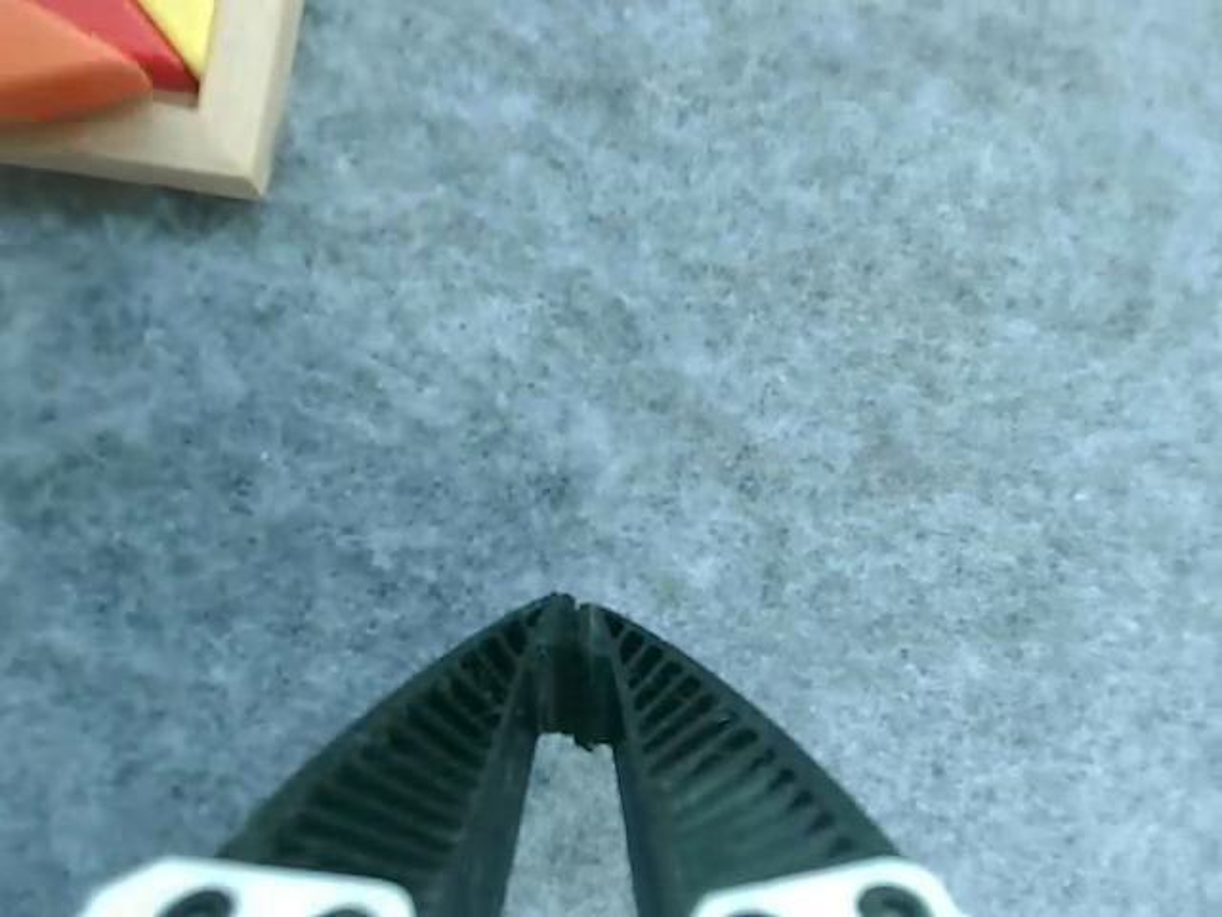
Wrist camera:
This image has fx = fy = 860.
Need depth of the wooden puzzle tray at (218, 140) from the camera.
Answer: 13 centimeters
